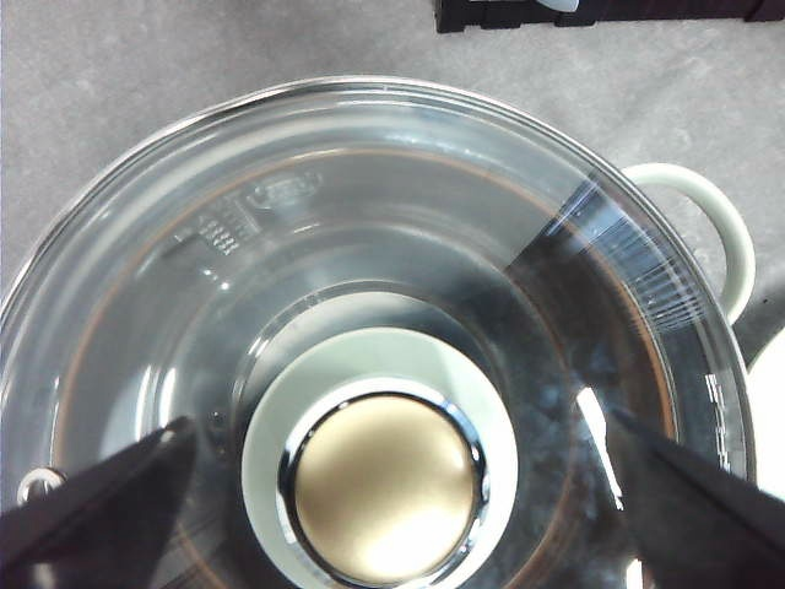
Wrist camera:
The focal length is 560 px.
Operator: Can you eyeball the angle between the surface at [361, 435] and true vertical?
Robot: 89 degrees.
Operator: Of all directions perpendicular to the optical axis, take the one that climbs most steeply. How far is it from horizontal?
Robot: 7 degrees.
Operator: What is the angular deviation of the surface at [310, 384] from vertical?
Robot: 68 degrees.
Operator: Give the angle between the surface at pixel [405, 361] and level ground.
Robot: 10 degrees.
